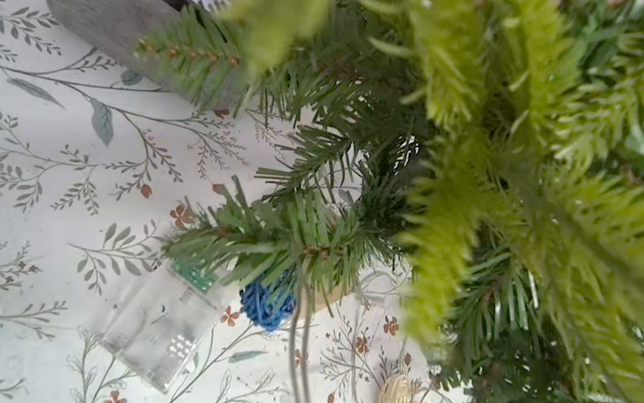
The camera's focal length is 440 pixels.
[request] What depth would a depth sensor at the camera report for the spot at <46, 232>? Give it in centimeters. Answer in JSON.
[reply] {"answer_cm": 29.0}
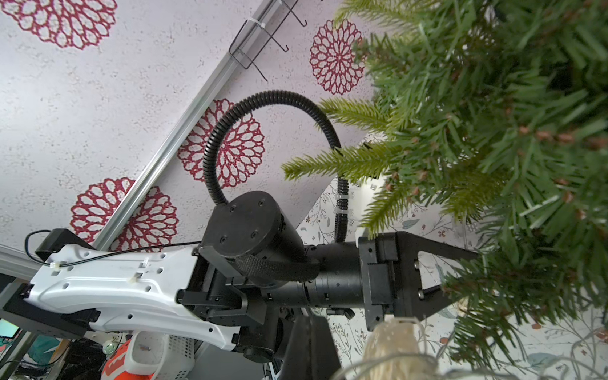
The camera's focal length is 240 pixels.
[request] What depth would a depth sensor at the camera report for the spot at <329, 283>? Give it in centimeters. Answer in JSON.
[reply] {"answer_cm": 20.6}
